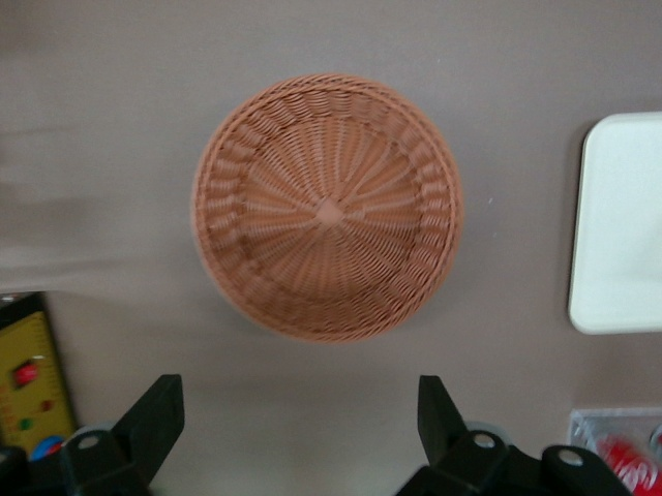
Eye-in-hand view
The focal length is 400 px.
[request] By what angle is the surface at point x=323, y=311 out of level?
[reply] 57 degrees.
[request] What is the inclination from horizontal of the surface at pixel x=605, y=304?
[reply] 1 degree.
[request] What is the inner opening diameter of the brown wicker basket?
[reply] 274 millimetres.
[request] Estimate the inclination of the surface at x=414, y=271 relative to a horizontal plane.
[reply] 59 degrees.
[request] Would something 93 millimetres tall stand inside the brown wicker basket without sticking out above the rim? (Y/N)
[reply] N.
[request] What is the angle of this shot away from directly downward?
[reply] 13 degrees.
